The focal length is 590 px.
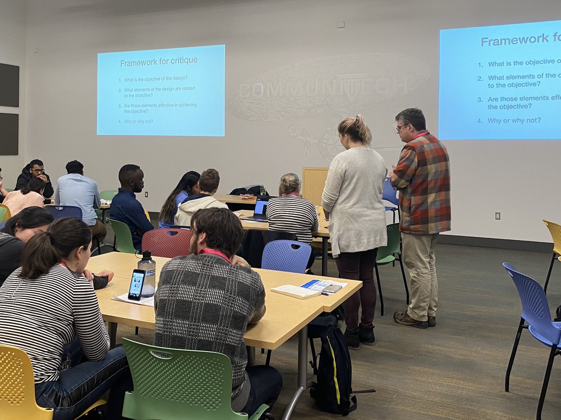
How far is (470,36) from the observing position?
7.86 meters

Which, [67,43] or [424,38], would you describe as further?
[67,43]

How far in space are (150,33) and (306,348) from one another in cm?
828

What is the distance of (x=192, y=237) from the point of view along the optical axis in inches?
92.3

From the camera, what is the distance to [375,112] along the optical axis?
8.48 meters

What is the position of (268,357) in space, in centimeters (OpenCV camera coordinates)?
(-7, 88, 353)

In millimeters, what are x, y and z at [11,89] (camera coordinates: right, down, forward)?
(-4976, -2238, 10785)

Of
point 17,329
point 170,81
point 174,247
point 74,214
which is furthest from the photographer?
point 170,81

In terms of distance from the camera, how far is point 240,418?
2052mm

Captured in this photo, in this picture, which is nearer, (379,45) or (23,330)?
(23,330)

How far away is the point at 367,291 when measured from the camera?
4.14 meters

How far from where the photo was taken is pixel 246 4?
918 centimetres

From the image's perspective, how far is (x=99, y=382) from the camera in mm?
2327

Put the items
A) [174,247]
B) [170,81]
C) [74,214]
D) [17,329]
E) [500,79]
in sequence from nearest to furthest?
[17,329], [174,247], [74,214], [500,79], [170,81]

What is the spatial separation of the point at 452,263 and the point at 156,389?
5.58 meters

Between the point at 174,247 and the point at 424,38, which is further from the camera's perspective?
the point at 424,38

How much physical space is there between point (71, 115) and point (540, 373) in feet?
30.4

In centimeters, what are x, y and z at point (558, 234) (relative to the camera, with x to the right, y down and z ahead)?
(229, 20, 503)

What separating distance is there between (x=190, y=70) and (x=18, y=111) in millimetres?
3712

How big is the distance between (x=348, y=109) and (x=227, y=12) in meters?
2.57

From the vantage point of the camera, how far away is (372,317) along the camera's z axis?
13.8ft

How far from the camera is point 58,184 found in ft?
19.9

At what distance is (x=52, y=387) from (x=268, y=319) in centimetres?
90
